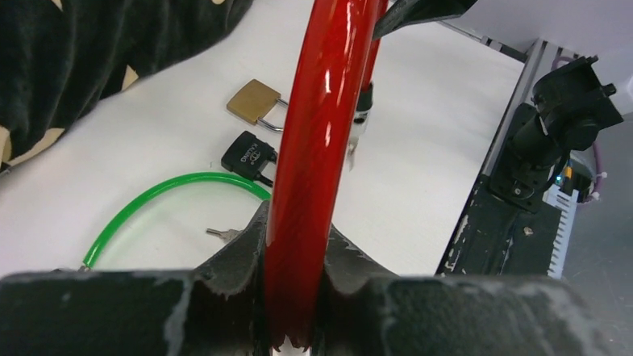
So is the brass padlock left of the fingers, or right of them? Left, judging by the image.
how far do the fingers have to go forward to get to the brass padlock Around 12.5 in forward.
